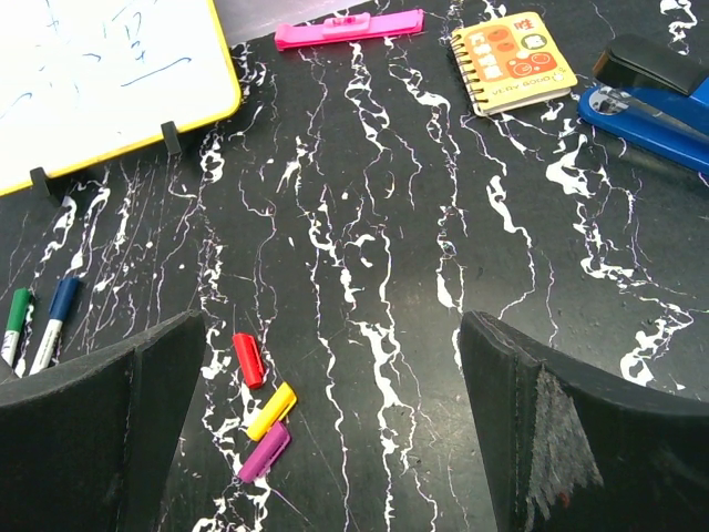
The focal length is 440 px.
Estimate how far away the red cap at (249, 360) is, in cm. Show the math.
Actual size ≈ 4.1 cm
Edge pixels: (242, 334), (258, 387)
Apparent size = √((258 - 242)² + (387 - 334)²) = 55 px
Depth = focal length · actual size / apparent size = 440 · 4.1 / 55 = 32.8 cm
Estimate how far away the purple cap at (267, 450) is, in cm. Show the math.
Actual size ≈ 4.1 cm
Edge pixels: (244, 480), (285, 428)
Apparent size = √((285 - 244)² + (480 - 428)²) = 66 px
Depth = focal length · actual size / apparent size = 440 · 4.1 / 66 = 27.3 cm
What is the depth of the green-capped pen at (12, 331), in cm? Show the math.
Actual size ≈ 6.9 cm
Edge pixels: (5, 361), (24, 288)
Apparent size = √((24 - 5)² + (361 - 288)²) = 75 px
Depth = focal length · actual size / apparent size = 440 · 6.9 / 75 = 40.5 cm
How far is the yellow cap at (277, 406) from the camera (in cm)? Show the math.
Actual size ≈ 4.1 cm
Edge pixels: (252, 438), (292, 389)
Apparent size = √((292 - 252)² + (438 - 389)²) = 63 px
Depth = focal length · actual size / apparent size = 440 · 4.1 / 63 = 28.6 cm
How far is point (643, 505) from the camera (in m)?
0.063
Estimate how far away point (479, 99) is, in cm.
36.4
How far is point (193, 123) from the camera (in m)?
0.417
